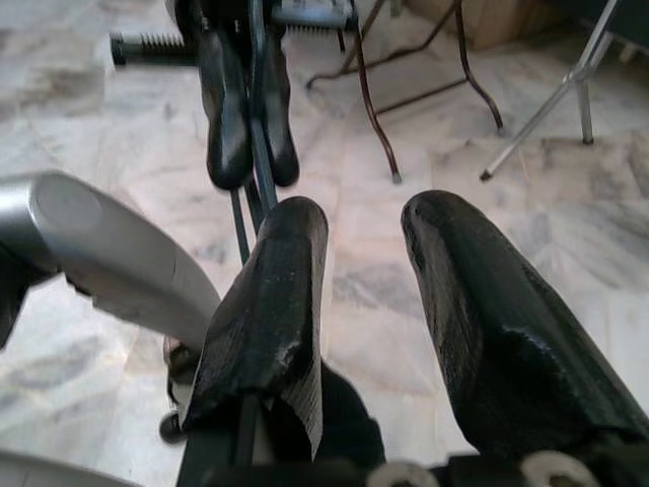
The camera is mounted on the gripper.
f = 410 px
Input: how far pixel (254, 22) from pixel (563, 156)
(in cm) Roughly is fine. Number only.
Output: 132
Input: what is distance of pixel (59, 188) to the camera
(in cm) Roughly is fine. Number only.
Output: 32
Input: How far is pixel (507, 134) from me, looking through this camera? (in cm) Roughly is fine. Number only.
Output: 130
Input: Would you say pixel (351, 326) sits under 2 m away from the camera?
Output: yes
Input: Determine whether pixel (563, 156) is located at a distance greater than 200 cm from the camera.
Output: no
